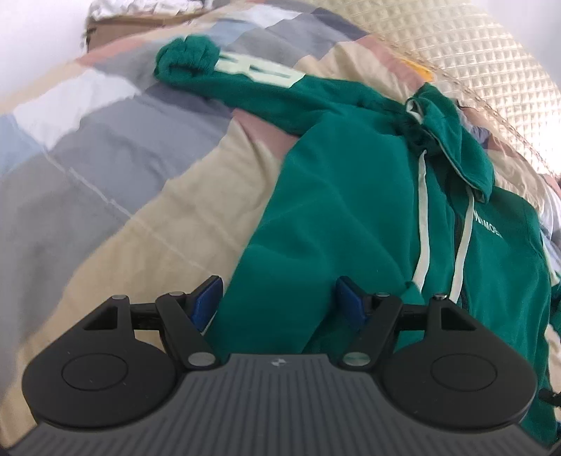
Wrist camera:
Of the point at <363, 40> and the point at <141, 99>, which sits deeper in the scene?
1. the point at <141, 99>
2. the point at <363, 40>
2. the point at <363, 40>

Estimate the distance that separates the point at <141, 99> and the point at <341, 80>.
1. 18.6 centimetres
2. 104.4 centimetres
3. 33.0 centimetres
4. 58.7 centimetres
3. 33.0 centimetres

Which lies at the greater depth: the point at <244, 199> or the point at <341, 80>?
1. the point at <341, 80>
2. the point at <244, 199>
1. the point at <341, 80>

Checking: how far is the point at <183, 211> from my camera right now?
1. 16.7 centimetres
2. 33.8 centimetres
3. 23.8 centimetres
3. 23.8 centimetres

the depth at the point at <158, 187>?
1. 24.1 centimetres
2. 36.9 centimetres
3. 15.7 centimetres
4. 56.7 centimetres
1. 24.1 centimetres

